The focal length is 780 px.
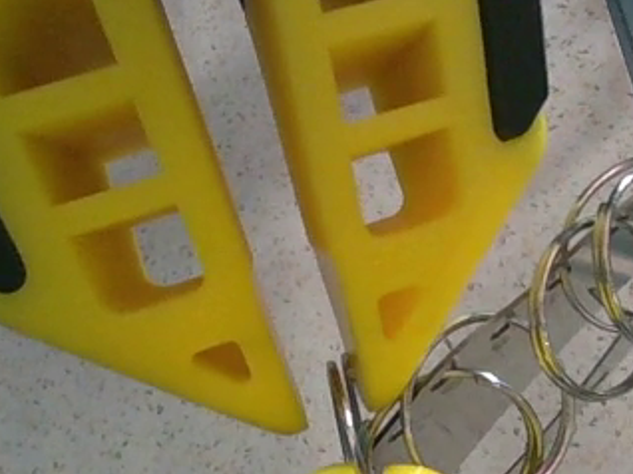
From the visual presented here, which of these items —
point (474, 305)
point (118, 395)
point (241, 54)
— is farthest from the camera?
point (241, 54)

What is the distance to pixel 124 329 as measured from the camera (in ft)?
0.27

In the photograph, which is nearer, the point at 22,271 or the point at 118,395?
the point at 22,271

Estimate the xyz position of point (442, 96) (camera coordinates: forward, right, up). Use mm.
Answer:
(79, 13, 14)

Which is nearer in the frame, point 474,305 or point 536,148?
point 536,148

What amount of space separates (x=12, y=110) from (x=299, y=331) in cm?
27.0

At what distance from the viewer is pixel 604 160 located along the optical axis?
317mm

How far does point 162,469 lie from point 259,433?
46mm

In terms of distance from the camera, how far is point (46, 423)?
36.3cm

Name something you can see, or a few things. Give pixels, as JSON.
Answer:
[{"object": "flat metal strip", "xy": [468, 419]}, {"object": "keyring", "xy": [351, 419]}]

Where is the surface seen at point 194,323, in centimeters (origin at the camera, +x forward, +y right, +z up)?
(8.2, -1.3, -0.9)

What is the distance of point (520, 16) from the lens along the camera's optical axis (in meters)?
0.08

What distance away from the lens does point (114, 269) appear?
0.280ft

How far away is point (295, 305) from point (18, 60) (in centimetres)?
27.0

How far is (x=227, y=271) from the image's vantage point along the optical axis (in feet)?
0.26

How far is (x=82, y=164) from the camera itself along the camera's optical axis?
0.274ft

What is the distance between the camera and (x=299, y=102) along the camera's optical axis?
76 mm

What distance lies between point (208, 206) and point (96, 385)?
0.30 metres
